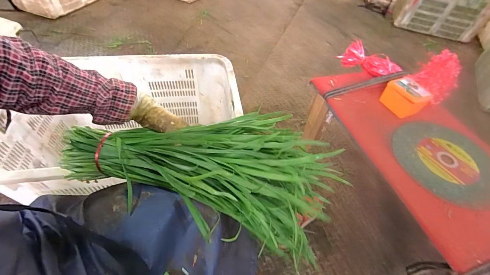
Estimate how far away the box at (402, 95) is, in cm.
71.3
